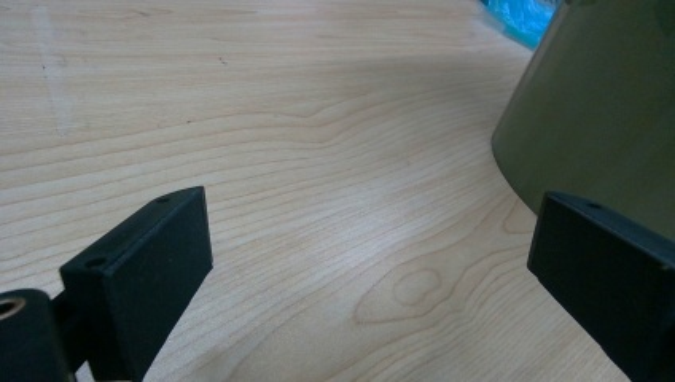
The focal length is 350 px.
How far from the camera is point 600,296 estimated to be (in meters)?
0.074

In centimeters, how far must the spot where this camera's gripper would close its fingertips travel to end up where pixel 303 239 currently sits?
4.3

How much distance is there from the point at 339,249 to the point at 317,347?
0.042 meters

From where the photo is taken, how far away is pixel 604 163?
0.511 feet

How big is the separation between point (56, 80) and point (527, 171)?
26.3 centimetres

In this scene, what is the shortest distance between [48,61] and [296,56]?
0.503 ft

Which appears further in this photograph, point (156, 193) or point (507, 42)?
point (507, 42)

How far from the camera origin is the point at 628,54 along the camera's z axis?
0.464 ft

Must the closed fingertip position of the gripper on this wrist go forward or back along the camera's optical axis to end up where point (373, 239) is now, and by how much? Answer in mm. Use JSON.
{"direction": "forward", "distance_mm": 41}

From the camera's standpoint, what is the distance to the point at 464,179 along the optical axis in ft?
0.657

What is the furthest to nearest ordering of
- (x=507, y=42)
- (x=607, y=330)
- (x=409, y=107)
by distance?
(x=507, y=42)
(x=409, y=107)
(x=607, y=330)

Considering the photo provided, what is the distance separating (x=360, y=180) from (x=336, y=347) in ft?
0.284

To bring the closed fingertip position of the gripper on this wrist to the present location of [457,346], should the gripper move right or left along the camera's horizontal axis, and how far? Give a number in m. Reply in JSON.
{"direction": "right", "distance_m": 0.035}

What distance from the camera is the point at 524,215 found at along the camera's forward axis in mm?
188

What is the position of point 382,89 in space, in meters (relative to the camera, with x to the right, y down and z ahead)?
(0.033, -0.075, 0.256)

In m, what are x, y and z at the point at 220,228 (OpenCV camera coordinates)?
(-0.048, 0.015, 0.142)

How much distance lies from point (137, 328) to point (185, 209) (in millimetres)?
27

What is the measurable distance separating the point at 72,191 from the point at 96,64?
0.344ft

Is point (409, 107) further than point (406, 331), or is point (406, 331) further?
point (409, 107)

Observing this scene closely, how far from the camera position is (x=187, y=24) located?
26.4 cm

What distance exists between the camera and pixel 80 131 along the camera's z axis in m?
0.163

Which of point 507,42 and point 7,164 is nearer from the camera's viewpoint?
point 7,164

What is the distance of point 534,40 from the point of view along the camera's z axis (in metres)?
0.417

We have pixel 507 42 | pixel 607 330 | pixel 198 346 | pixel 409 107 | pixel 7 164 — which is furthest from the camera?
pixel 507 42

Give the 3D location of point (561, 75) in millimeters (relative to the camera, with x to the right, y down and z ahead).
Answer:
(111, -57, 170)

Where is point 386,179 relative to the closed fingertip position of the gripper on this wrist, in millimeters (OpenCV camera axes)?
(16, -14, 72)

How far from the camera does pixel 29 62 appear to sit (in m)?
0.190
